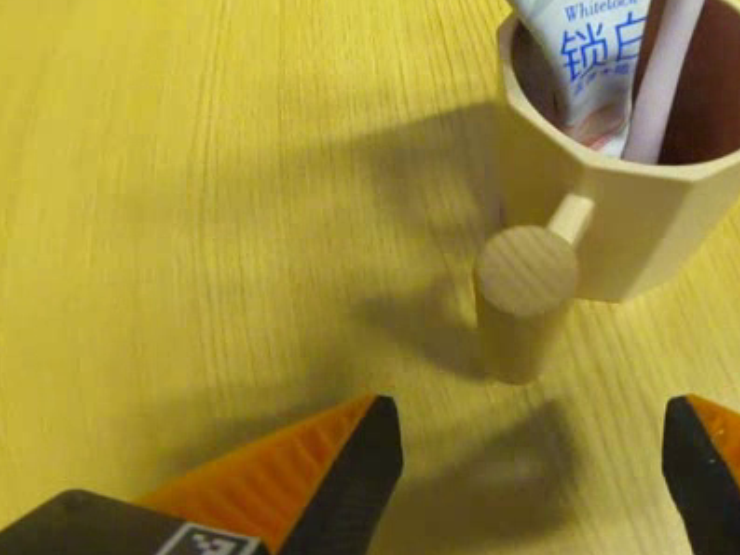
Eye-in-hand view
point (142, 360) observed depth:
22.5 centimeters
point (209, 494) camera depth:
11.0 centimeters
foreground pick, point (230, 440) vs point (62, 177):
Point (230, 440)
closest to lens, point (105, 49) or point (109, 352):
Point (109, 352)
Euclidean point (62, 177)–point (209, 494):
21.8 centimeters
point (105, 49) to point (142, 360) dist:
19.6 centimeters
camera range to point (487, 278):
11.4 centimeters
